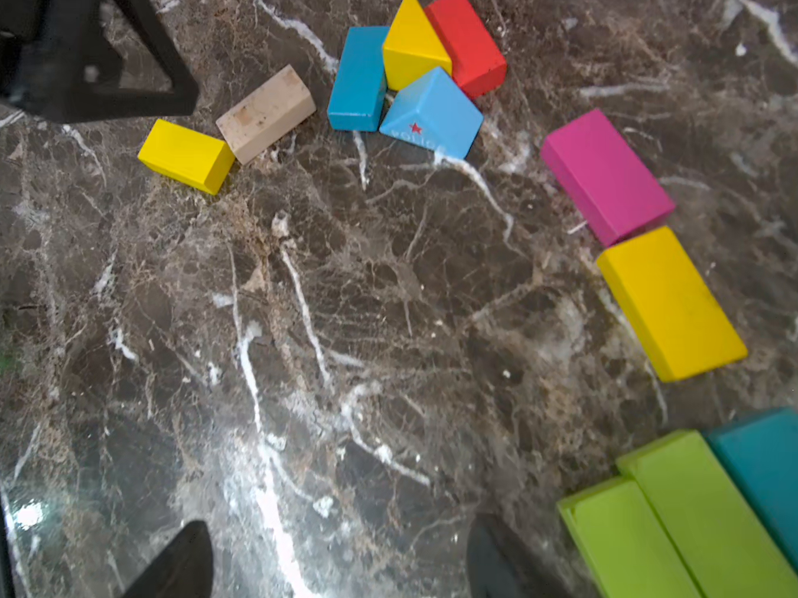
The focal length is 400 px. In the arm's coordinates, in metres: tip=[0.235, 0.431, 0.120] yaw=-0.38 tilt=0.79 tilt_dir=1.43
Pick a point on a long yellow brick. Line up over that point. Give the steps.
Long yellow brick: pixel (670, 303)
Going straight down, the gripper lands at: (393, 490)
Error right in the image ≈ 0.124 m
Error up in the image ≈ 0.075 m
Image right, in the arm's axes = (cos(yaw), sin(yaw)) = (cos(-0.38), sin(-0.38)) = (0.929, -0.371)
Image up, in the arm's axes = (-sin(yaw), cos(yaw)) = (0.371, 0.929)
Move = error right * image right + error up * image up = 0.124 * (0.929, -0.371) + 0.075 * (0.371, 0.929) = (0.143, 0.024) m
New position = tip + move = (0.235, 0.431) + (0.143, 0.024) = (0.378, 0.455) m
Distance to move = sqrt(0.143^2 + 0.024^2) = 0.145 m
Already lined up (within 0.02 m)? 0.145 >= 0.02, so no
